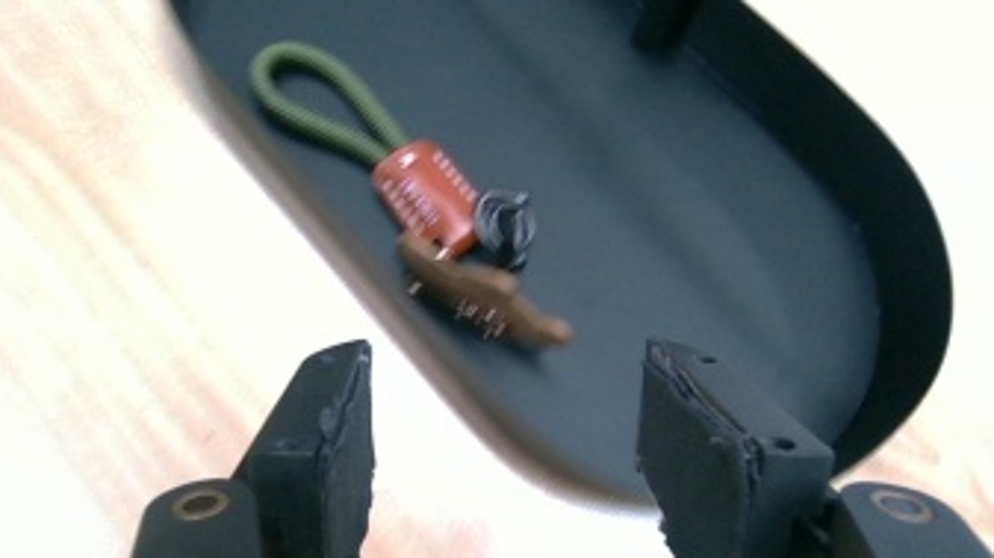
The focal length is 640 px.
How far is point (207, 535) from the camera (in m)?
0.06
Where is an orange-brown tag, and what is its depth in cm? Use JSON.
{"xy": [426, 190], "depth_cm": 21.6}
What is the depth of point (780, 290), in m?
0.22
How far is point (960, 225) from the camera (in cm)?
22.8
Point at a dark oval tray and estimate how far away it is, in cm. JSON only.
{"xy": [738, 237], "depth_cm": 22.1}
